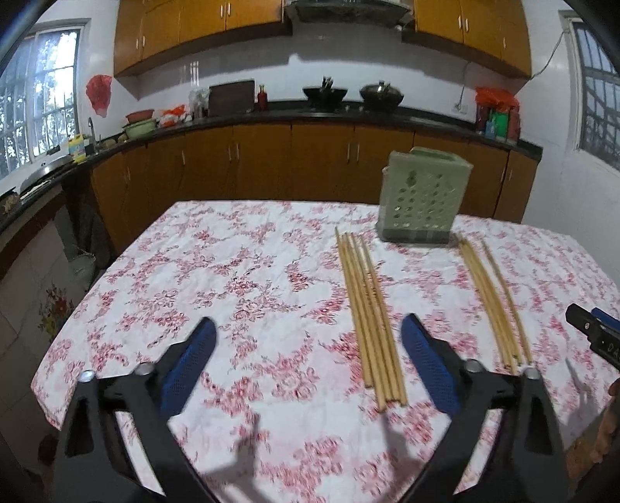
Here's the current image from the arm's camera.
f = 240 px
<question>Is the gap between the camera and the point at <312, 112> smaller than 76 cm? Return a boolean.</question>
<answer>false</answer>
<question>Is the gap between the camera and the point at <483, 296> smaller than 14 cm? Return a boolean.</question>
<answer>false</answer>
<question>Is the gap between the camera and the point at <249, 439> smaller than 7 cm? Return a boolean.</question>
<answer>false</answer>
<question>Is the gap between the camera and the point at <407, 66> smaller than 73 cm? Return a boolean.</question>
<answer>false</answer>
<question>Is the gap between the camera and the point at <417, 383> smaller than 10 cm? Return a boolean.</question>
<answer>false</answer>
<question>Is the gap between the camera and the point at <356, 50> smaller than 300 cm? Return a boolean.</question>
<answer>true</answer>
